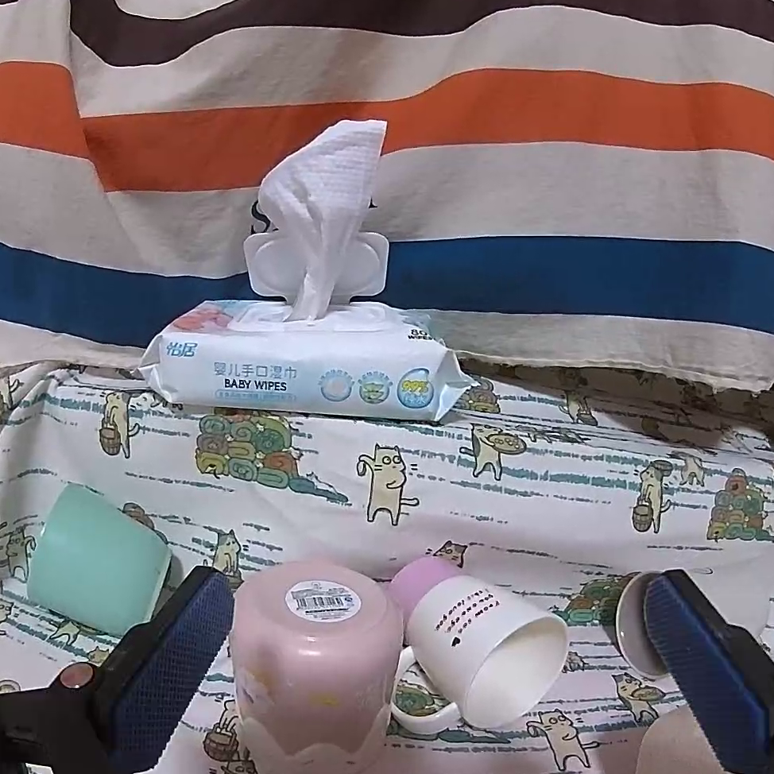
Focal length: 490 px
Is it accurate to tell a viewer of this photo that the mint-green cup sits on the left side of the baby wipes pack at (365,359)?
yes
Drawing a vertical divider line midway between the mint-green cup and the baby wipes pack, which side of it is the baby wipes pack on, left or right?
right
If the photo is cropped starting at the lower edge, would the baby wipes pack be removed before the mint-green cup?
no
